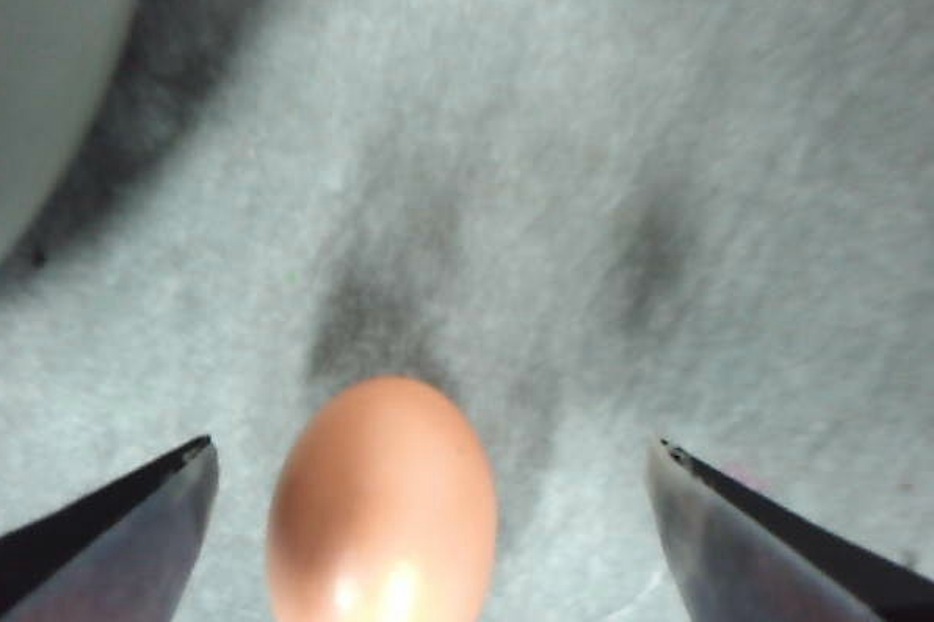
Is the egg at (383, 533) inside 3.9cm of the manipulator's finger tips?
Yes.
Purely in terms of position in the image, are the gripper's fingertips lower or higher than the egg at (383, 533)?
Higher.
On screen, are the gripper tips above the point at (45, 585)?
Yes.
